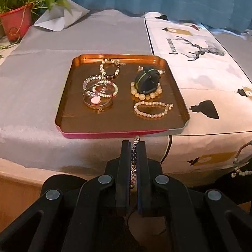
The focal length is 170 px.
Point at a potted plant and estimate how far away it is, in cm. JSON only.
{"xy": [14, 17], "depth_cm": 44.4}
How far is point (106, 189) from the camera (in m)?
0.07
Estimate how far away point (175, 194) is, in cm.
6.8
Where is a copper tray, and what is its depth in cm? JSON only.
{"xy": [113, 118], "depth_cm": 31.7}
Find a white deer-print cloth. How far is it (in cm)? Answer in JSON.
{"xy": [204, 69], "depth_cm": 46.8}
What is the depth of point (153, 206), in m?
0.07
